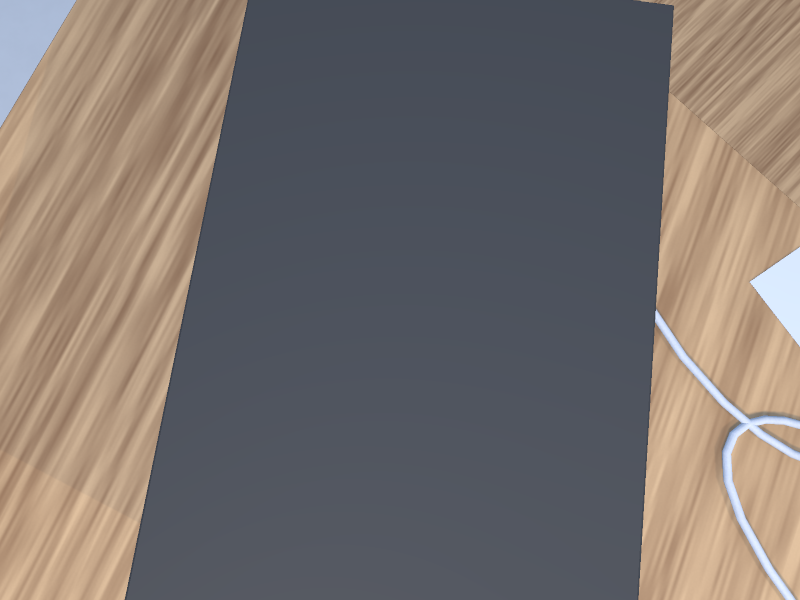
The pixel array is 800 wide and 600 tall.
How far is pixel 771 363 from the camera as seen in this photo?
0.817 feet

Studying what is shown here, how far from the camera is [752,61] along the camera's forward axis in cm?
27.4

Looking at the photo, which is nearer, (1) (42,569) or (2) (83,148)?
(1) (42,569)

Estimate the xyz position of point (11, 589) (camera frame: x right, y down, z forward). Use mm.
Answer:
(-153, 114, 230)

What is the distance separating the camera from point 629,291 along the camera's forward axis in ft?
0.57

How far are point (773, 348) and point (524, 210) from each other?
149 mm

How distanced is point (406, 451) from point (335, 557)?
34mm

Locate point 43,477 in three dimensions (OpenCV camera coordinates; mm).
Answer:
(-145, 72, 238)

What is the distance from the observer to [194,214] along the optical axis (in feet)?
0.85

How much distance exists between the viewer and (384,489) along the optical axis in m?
0.16

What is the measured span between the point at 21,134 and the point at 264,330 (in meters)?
0.18

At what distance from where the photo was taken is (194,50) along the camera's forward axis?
27.2 centimetres

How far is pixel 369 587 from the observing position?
0.16 meters

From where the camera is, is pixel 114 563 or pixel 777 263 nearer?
pixel 114 563

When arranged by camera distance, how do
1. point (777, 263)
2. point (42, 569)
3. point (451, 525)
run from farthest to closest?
point (777, 263) > point (42, 569) > point (451, 525)

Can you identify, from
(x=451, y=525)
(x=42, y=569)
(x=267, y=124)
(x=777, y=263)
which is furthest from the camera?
(x=777, y=263)

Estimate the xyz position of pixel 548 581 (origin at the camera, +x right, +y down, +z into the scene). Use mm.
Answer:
(41, 77, 160)

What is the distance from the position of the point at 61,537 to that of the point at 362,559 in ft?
0.48

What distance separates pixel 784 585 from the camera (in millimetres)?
230

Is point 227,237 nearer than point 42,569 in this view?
Yes

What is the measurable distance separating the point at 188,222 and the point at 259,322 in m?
0.11

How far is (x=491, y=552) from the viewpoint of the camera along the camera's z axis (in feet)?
0.53

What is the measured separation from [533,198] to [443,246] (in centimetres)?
3.2
